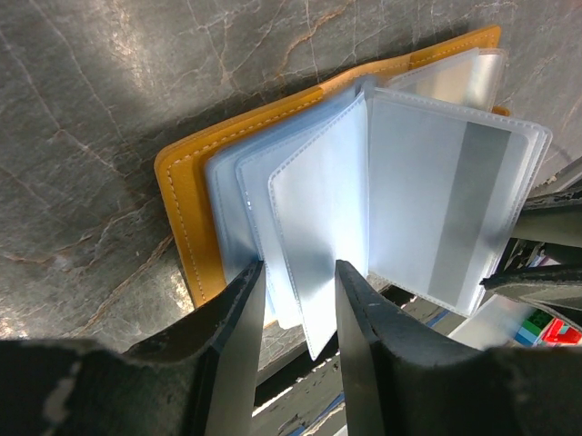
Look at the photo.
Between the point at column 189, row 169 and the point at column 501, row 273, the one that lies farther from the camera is the point at column 501, row 273.
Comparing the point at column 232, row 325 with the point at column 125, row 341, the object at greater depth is the point at column 125, row 341.
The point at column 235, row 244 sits 13 cm from the camera.
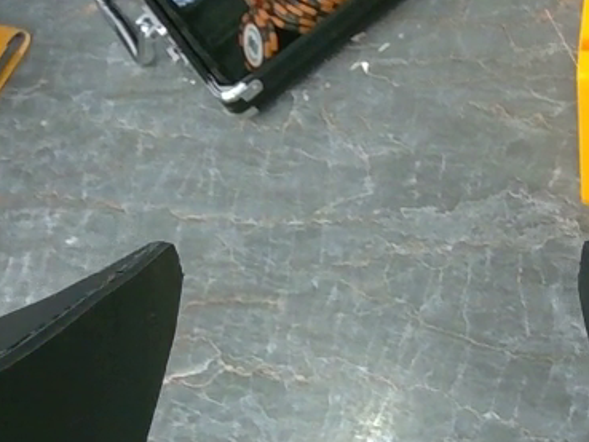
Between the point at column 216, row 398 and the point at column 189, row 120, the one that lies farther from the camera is the point at column 189, row 120.
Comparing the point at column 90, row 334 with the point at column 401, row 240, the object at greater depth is the point at column 401, row 240.
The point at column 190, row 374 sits 40 cm from the camera.
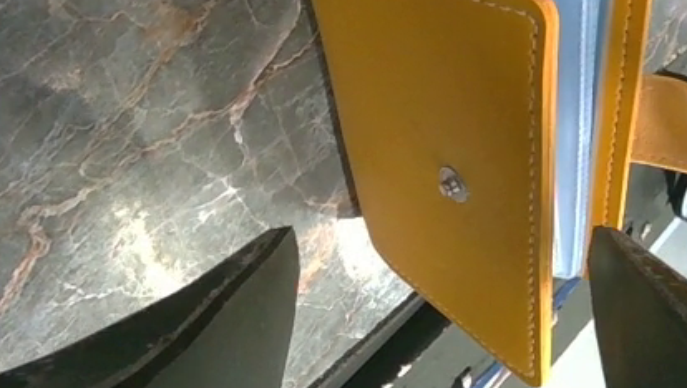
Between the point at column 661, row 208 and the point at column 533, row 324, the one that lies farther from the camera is the point at column 661, row 208.
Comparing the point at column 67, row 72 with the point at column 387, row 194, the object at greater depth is the point at column 387, row 194.
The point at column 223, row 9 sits 16 cm from the camera.
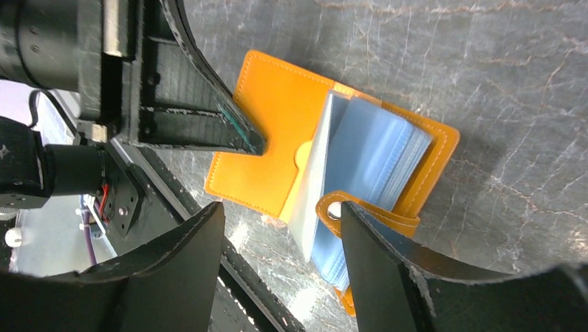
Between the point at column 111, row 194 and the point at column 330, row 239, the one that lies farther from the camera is the point at column 111, row 194.
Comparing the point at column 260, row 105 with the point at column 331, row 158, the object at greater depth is the point at column 260, row 105.
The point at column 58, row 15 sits 16 cm from the camera.
